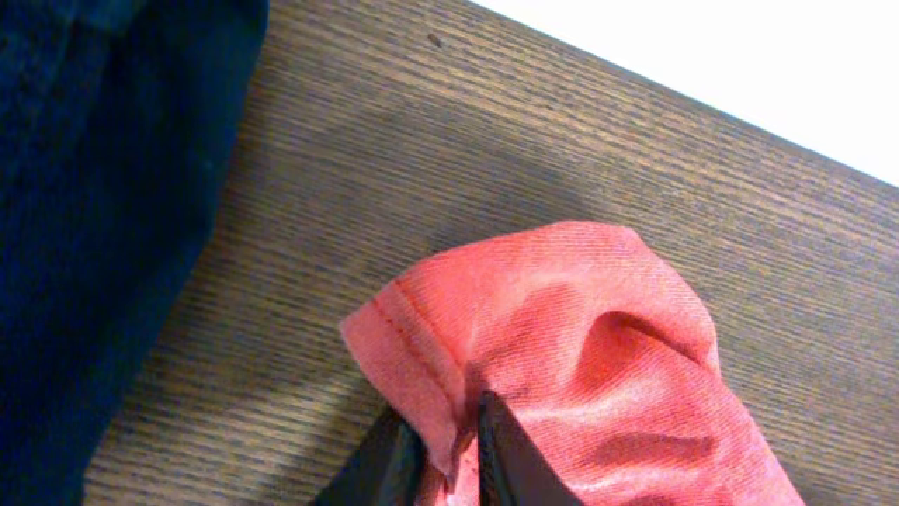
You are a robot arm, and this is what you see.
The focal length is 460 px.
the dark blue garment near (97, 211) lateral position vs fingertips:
Left 61mm
